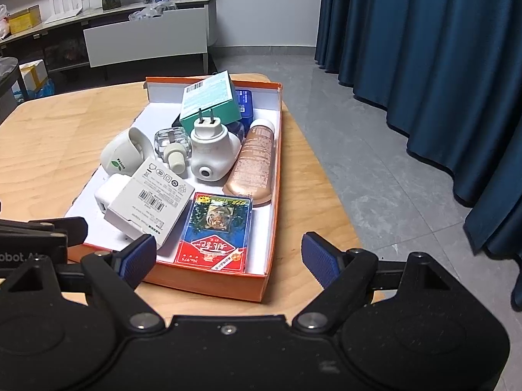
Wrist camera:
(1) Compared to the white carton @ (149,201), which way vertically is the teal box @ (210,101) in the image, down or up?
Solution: Up
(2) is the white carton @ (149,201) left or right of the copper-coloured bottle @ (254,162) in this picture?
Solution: Left
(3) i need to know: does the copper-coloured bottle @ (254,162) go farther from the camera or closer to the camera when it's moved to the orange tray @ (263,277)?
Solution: Closer
